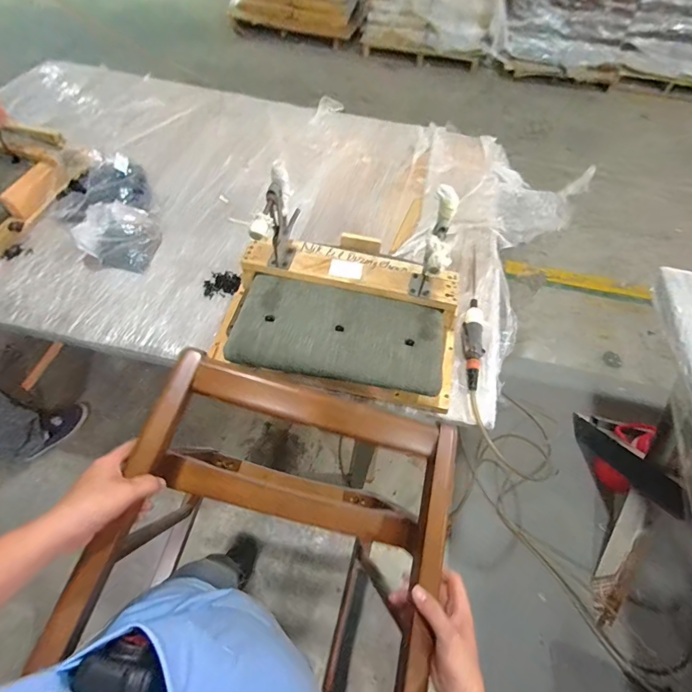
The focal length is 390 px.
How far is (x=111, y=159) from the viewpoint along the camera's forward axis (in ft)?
3.528

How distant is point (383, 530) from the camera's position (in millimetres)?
613

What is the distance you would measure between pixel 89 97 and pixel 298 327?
1.396 metres

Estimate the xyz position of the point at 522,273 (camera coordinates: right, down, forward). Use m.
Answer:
(0.947, -0.385, 2.076)

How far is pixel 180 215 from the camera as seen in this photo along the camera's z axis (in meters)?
1.129

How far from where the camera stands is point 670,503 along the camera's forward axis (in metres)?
1.117

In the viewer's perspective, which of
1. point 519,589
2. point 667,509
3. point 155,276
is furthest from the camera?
point 519,589

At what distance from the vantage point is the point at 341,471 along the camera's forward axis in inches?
57.10

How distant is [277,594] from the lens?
4.195 feet

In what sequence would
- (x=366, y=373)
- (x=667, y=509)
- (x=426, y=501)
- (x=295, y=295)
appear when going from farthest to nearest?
(x=667, y=509) > (x=295, y=295) > (x=366, y=373) > (x=426, y=501)

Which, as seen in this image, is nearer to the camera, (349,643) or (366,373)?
(349,643)

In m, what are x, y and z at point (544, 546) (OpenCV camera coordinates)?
(0.715, 0.722, 1.348)

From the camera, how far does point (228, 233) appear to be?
108.7cm

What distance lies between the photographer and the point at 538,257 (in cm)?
205.9

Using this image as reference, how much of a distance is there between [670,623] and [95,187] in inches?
86.59

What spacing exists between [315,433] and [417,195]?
953 mm

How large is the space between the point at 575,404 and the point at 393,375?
1.272 m

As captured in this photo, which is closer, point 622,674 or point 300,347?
point 300,347

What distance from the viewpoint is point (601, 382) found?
72.31 inches

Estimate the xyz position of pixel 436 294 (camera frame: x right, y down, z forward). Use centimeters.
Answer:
(20.4, -11.4, 87.3)

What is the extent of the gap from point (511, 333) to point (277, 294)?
24.66 inches

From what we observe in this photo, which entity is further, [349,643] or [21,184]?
[21,184]

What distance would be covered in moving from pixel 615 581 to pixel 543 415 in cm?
64.0
